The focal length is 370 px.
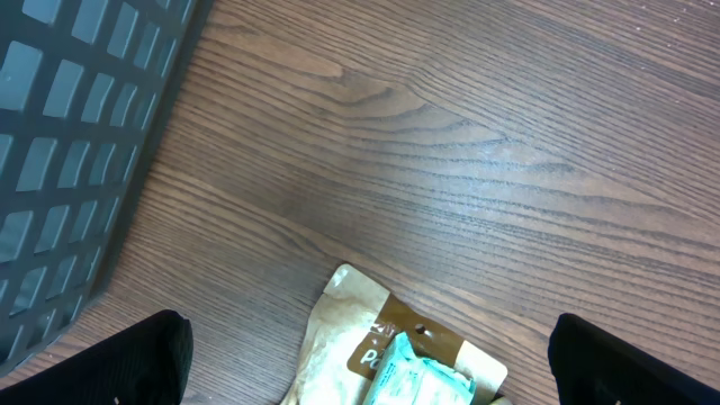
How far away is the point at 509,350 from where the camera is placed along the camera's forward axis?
283 mm

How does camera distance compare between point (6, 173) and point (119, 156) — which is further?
point (119, 156)

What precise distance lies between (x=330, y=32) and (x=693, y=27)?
0.264 m

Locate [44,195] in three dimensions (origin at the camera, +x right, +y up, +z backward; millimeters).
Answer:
(-154, 4, -175)

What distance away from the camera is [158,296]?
11.41 inches

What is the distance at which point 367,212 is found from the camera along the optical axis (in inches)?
11.00

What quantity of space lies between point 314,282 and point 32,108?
7.71 inches

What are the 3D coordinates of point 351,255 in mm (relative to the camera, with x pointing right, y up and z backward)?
(-8, -40, -282)

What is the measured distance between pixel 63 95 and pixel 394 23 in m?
0.209

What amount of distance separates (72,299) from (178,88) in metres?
0.163

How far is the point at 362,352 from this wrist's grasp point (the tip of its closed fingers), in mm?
186

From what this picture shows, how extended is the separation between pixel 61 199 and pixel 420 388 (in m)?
0.244

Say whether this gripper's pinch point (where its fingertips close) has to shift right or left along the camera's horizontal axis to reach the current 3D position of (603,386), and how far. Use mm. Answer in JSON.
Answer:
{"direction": "right", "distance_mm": 49}

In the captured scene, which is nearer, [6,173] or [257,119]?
[6,173]

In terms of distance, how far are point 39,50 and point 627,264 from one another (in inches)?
14.59

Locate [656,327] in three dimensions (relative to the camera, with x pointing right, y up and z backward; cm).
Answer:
(22.7, -9.6, -27.8)

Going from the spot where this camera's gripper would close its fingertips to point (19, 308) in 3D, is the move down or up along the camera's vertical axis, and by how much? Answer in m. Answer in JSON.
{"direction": "down", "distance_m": 0.022}

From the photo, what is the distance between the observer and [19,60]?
136mm

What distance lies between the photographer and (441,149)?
0.274m

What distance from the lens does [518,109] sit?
0.271 metres

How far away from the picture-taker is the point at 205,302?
0.947 feet

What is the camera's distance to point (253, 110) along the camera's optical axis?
277mm

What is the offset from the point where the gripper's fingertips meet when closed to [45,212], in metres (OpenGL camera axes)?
(-0.157, 0.029, -0.086)

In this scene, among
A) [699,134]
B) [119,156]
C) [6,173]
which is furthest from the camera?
[699,134]

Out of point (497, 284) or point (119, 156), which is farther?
point (497, 284)

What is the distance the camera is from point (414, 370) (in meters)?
0.252

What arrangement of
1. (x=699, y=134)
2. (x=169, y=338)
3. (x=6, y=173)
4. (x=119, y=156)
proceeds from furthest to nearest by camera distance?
(x=699, y=134) > (x=119, y=156) > (x=6, y=173) > (x=169, y=338)
